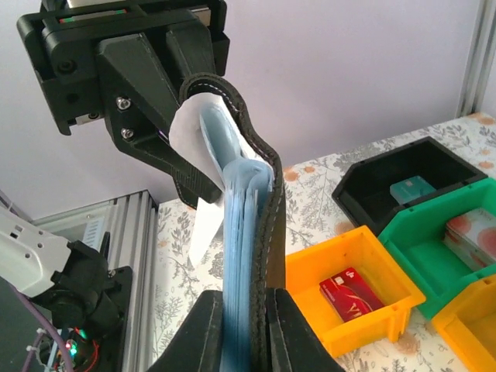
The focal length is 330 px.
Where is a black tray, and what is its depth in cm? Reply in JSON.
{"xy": [424, 159], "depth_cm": 54.8}
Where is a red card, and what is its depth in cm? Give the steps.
Pixel: (346, 290)
Edges: (335, 307), (365, 283)
Size in the image = sqrt((365 - 335)^2 + (307 - 283)^2) = 38 px
Actual size ≈ 5.2 cm
Depth = focal length * actual size / size in the image = 330 * 5.2 / 38 = 45.2 cm
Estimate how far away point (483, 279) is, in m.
0.35
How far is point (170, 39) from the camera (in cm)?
15.2
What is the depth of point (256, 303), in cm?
7.7
